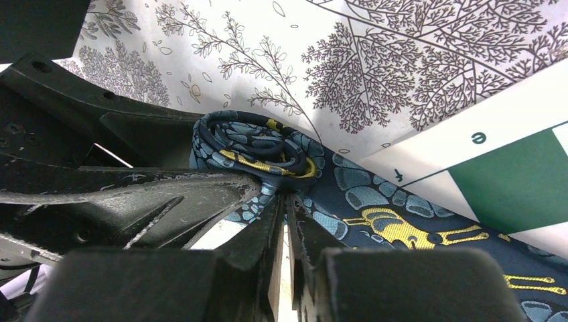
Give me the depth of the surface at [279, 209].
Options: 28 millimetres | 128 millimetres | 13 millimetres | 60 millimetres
128 millimetres
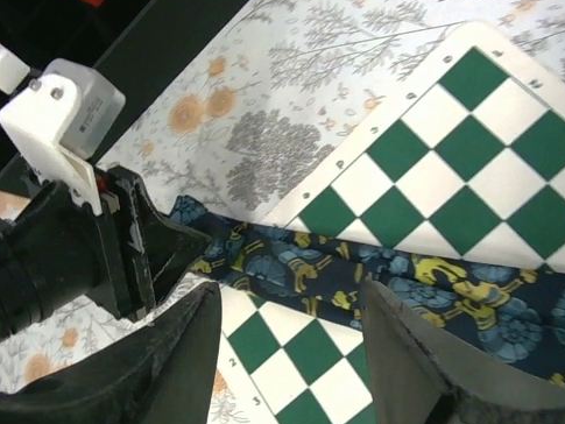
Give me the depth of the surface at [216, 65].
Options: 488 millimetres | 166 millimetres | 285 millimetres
488 millimetres
